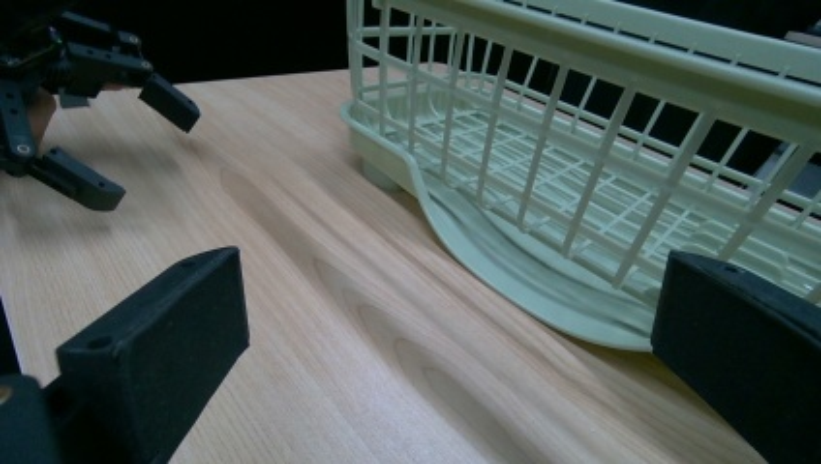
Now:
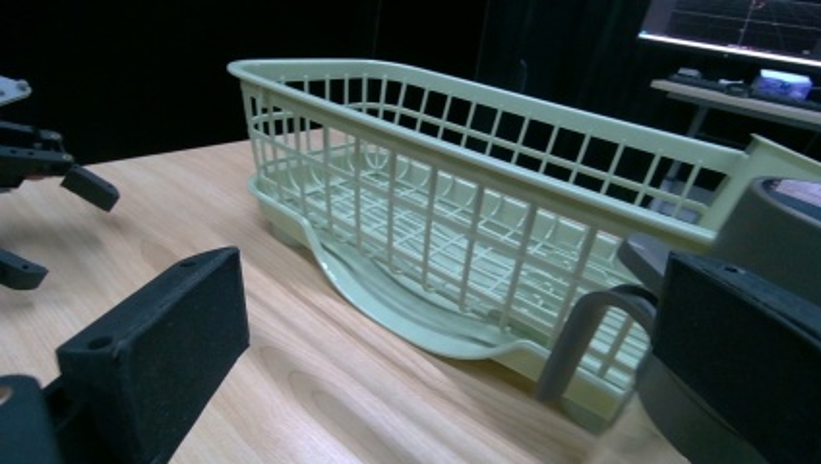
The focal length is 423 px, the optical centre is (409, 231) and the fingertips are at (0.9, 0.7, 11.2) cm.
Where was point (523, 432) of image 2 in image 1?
[693, 451]
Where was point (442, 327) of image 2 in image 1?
[575, 303]
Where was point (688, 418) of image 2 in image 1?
out of view
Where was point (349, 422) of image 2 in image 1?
[472, 412]
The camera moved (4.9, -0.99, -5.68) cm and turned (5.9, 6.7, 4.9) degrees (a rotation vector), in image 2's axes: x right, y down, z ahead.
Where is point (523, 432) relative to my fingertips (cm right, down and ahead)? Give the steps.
Match in image 1: (693, 451)
Lens distortion: small
Corrected for the turn = (693, 451) rotated by (-5.9, -6.7, -4.9) degrees = (658, 468)
Disparity in x = 658 − 523 = 135 px
Pixels from centre = 658 − 409 = 249 px
Depth = (focal length × move right − pixels from centre × move ahead) ÷ disparity = (423 × 4.9 − 249 × (-5.68)) ÷ 135 = (2072.7 − (-1414.32)) ÷ 135 = 3487.02 ÷ 135 = 25.8 cm
Right of the camera = (x − centre x) × depth ÷ focal length = (523 − 409) × 25.8 ÷ 423 = 7.0 cm
Down from the camera = (y − centre y) × depth ÷ focal length = (432 − 231) × 25.8 ÷ 423 = 12.3 cm
From the fingertips = (right, down, depth) − fingertips = (7.0, 12.3, 25.8) − (0.9, 0.7, 11.2) = (6.1, 11.6, 14.6) cm
Is that point where the fingertips would close? no
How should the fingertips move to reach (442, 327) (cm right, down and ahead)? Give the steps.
Match in image 1: (575, 303)
Lens distortion: small
Corrected for the turn = (575, 303) rotated by (-5.9, -6.7, -4.9) degrees = (530, 333)
Disparity in x = 530 − 442 = 88 px
Pixels from centre = 530 − 409 = 121 px
Depth = (focal length × move right − pixels from centre × move ahead) ÷ disparity = (423 × 4.9 − 121 × (-5.68)) ÷ 88 = (2072.7 − (-687.28)) ÷ 88 = 2759.98 ÷ 88 = 31.4 cm
Right of the camera = (x − centre x) × depth ÷ focal length = (442 − 409) × 31.4 ÷ 423 = 2.4 cm
Down from the camera = (y − centre y) × depth ÷ focal length = (327 − 231) × 31.4 ÷ 423 = 7.1 cm
From the fingertips = (right, down, depth) − fingertips = (2.4, 7.1, 31.4) − (0.9, 0.7, 11.2) = (1.5, 6.4, 20.2) cm
Is that point where the fingertips would close? no
